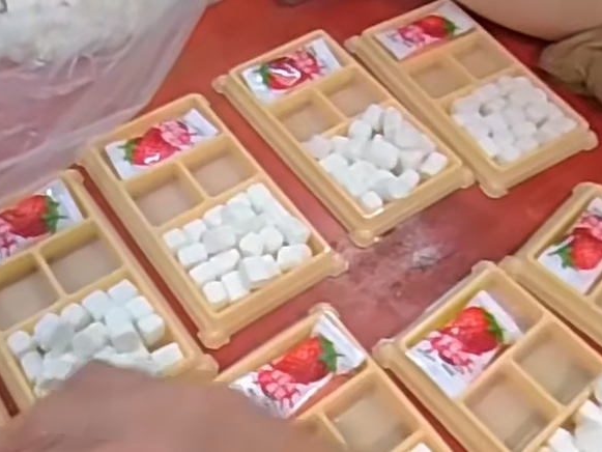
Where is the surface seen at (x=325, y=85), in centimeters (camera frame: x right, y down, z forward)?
(1.4, -8.1, 42.3)

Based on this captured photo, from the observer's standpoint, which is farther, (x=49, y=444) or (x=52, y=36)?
(x=52, y=36)

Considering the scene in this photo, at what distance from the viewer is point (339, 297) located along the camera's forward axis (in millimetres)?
357

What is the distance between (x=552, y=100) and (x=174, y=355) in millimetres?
262

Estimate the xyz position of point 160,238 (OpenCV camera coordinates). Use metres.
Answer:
(-0.069, 0.006, 0.353)

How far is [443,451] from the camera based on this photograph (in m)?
0.31

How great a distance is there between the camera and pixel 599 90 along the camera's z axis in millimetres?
427

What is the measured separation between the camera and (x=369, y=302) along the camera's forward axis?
356 mm

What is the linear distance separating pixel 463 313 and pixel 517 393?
0.138ft

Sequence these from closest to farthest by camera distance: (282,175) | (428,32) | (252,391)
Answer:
1. (252,391)
2. (282,175)
3. (428,32)

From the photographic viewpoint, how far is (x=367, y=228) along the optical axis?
36.9cm

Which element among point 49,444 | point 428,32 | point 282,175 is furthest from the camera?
point 428,32

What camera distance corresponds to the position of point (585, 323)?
352 mm

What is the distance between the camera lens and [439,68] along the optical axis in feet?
1.47

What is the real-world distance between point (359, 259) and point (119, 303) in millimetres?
119

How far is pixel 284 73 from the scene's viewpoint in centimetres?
42.4

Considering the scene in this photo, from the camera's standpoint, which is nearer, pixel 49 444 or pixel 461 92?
pixel 49 444

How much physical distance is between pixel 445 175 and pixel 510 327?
9.1 cm

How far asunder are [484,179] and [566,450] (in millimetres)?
149

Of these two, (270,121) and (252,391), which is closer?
(252,391)

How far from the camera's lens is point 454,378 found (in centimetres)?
32.1

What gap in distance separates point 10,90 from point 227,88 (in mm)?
119

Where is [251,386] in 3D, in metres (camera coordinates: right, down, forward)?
(-0.022, 0.070, 0.317)
